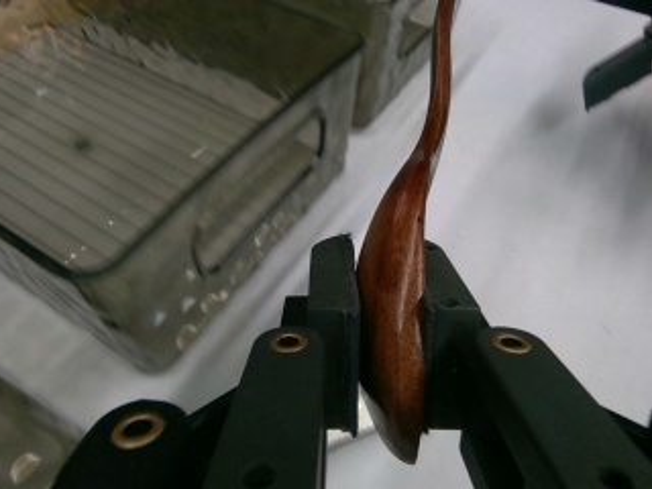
Input: Give me the depth of the wooden spoon at [402, 276]. (Unit: centimetres) Format: JSON
Output: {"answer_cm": 8.1}
Input: How distant is the point at [534, 272] from the wooden spoon at [402, 276] (centimetres)? Format: JSON
Output: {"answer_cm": 16.5}
Input: For the point at [624, 351] and the point at [288, 127], how much farther from the camera is the first (centimetres)? Format: JSON
Output: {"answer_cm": 2.6}
Input: Does the camera see the point at [221, 182] at a greater distance than the point at [449, 353]? Format: JSON
Output: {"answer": true}
Input: If I'm looking through this camera, how far away is the point at [461, 329] (centimetres)? Format: JSON
Output: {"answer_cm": 7.6}
Input: Guess how far the point at [534, 272] is from the lens. (Unit: centimetres) Format: JSON
Output: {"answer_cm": 21.9}
Input: Can you tell how far the point at [630, 159] is from the camera (centimetres)? Format: JSON
Output: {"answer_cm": 27.4}
